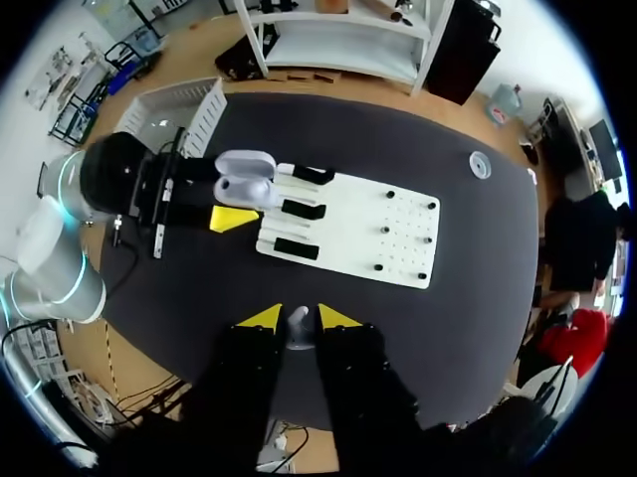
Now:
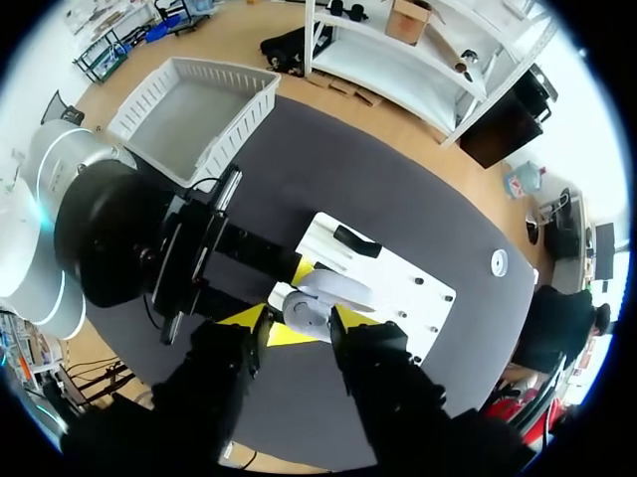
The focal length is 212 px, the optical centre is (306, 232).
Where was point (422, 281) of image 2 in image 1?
[393, 194]
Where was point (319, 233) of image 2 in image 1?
[286, 180]
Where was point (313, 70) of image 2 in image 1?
[269, 68]
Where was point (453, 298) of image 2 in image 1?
[437, 205]
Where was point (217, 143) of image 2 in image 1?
[186, 141]
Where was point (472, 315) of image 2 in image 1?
[468, 221]
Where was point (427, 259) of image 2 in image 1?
[398, 176]
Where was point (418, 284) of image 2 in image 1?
[390, 198]
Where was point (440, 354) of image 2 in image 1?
[446, 265]
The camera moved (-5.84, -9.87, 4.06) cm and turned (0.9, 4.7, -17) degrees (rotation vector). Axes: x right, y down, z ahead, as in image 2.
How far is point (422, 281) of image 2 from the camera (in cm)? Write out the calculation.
Same point in image 1: (393, 194)
Lens distortion: too large to triangulate
Depth ≈ 29.7 cm
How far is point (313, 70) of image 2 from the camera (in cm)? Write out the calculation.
Same point in image 1: (269, 68)
Lens distortion: too large to triangulate
Depth ≈ 123.7 cm
